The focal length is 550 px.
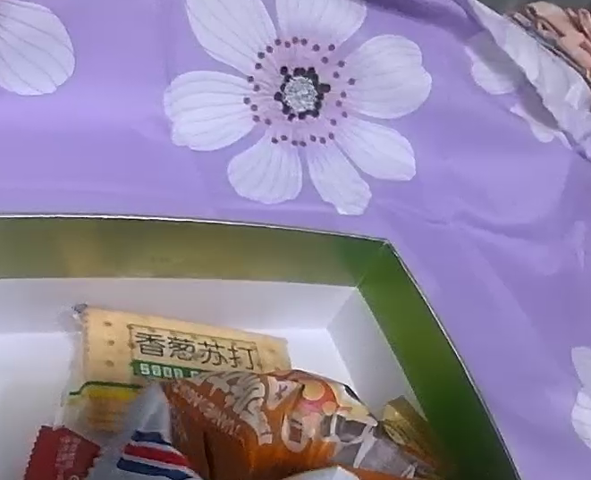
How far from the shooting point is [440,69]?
1.660ft

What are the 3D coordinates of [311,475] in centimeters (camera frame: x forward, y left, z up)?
(14.0, -0.6, -6.2)

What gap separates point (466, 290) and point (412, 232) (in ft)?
0.198

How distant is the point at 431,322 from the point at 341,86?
0.290 metres

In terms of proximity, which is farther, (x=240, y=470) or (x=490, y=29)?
(x=490, y=29)

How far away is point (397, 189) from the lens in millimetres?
478

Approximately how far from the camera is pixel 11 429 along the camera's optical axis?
0.187 meters

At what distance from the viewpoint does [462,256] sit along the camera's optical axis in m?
0.455

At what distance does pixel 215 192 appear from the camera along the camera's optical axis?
380 mm

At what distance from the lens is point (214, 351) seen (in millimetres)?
240

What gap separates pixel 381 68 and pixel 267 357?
1.082 feet

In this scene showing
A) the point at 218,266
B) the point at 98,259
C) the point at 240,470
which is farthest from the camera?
the point at 218,266

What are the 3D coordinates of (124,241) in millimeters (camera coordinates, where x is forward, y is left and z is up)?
(213, 67, 0)

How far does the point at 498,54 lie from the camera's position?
51.9 centimetres

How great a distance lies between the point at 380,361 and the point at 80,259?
15.6 cm

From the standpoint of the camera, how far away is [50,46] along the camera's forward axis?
375 mm

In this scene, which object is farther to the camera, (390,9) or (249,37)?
(390,9)

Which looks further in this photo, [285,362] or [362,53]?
[362,53]

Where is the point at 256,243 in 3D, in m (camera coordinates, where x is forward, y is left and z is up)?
(0.247, 0.017, -0.002)

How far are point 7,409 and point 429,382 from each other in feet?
0.618

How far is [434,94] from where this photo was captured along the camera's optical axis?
1.654 feet

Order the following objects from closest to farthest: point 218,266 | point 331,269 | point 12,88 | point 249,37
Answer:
1. point 218,266
2. point 331,269
3. point 12,88
4. point 249,37

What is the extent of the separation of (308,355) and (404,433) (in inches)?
3.45
